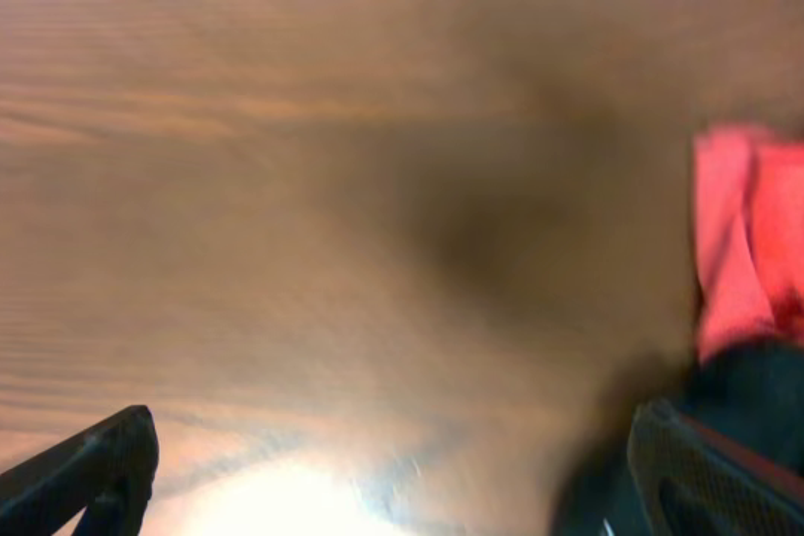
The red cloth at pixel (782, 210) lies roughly 27.4 centimeters from the fingertips.
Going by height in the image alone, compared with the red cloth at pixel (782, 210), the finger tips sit lower.
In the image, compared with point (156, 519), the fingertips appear higher.
